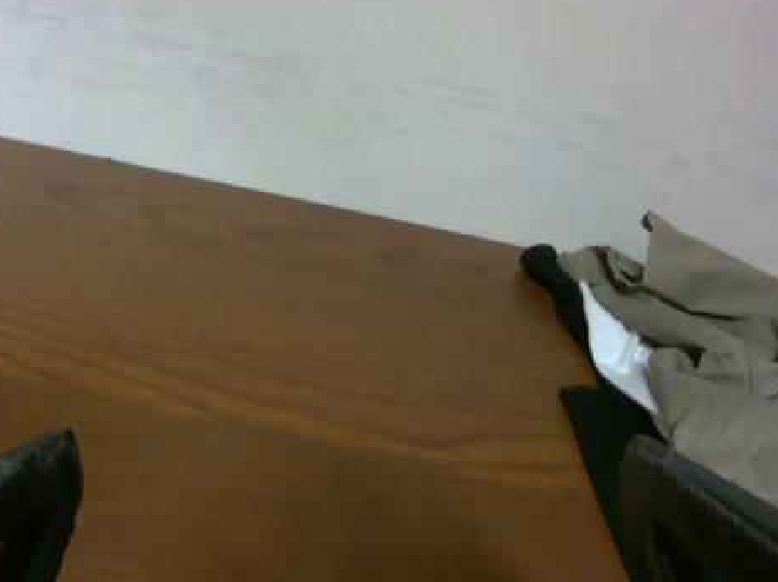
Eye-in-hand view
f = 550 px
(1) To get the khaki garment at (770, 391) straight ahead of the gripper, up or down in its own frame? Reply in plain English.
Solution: To aim directly at the khaki garment at (770, 391), the end effector must shift, in its own frame, down.
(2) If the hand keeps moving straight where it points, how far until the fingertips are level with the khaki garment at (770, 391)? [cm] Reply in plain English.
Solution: In the pointing direction, the distance still to close between the jaws and the khaki garment at (770, 391) is 20.0 cm.
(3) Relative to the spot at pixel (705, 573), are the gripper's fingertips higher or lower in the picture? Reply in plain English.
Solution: The gripper's fingertips are higher in the picture.
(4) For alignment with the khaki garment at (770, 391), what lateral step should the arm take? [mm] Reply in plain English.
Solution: To be in line with the khaki garment at (770, 391), the fingertips should slide 255 mm right.
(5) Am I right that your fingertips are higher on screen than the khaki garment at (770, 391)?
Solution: No.
